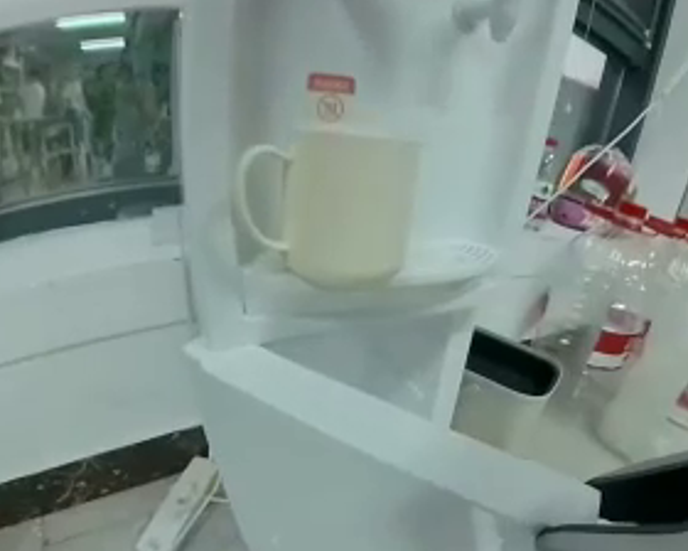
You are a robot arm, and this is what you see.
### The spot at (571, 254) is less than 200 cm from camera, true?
yes

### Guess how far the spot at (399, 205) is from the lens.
around 23 cm

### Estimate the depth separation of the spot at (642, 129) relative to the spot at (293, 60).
around 80 cm

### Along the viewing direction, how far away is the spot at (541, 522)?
around 14 cm

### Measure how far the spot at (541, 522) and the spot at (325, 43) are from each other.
around 33 cm

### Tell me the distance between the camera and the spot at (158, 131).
around 79 cm

